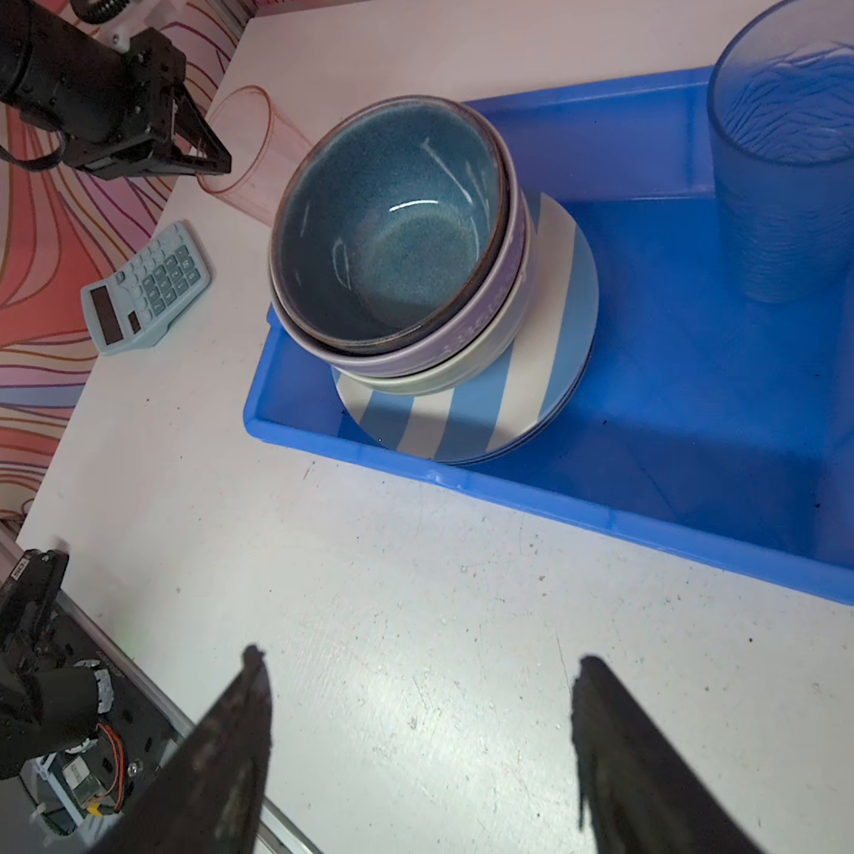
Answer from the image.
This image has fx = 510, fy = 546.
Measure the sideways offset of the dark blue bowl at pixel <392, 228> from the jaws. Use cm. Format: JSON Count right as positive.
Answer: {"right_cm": -1.5}
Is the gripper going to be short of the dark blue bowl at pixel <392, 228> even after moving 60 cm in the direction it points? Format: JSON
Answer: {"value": false}
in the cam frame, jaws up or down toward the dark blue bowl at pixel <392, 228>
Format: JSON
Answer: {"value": "up"}
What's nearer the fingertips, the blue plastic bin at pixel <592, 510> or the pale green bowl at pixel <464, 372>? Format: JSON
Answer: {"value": "blue plastic bin"}
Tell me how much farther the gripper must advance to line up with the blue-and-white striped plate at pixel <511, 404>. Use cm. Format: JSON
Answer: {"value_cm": 23.3}
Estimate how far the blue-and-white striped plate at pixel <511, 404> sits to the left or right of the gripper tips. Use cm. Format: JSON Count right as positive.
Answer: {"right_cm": 6.2}
